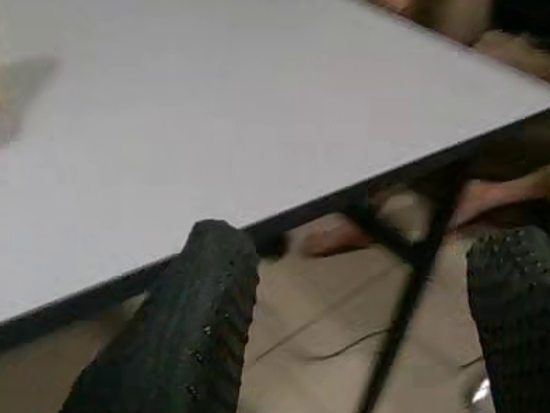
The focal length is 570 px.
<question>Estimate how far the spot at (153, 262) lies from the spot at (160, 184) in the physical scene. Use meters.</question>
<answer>Approx. 0.066 m.</answer>
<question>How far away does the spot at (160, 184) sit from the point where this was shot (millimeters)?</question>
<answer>Approx. 310 mm.</answer>
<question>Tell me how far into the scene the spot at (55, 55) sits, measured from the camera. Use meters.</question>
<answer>Approx. 0.430 m.</answer>
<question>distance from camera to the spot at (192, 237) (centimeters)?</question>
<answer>Approx. 9.5 cm.</answer>
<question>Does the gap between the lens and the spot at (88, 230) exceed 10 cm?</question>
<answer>Yes.</answer>
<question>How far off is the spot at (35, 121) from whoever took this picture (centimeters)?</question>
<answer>Approx. 34.4 cm.</answer>
